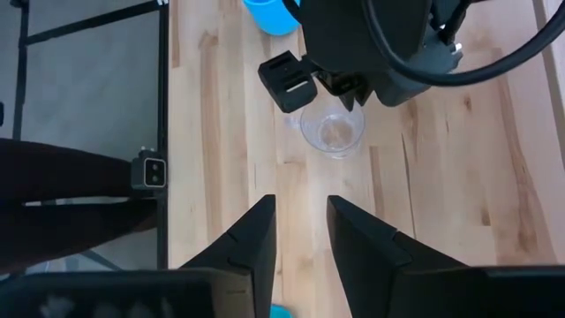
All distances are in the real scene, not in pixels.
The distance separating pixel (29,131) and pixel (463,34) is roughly 1986 mm.
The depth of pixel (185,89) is 490 mm.
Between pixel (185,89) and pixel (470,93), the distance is 428 mm.
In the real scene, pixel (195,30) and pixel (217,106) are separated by 149 mm, point to point.
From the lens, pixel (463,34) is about 382 mm away.
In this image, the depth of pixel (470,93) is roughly 371 mm.
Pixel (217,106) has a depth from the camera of 469 mm.
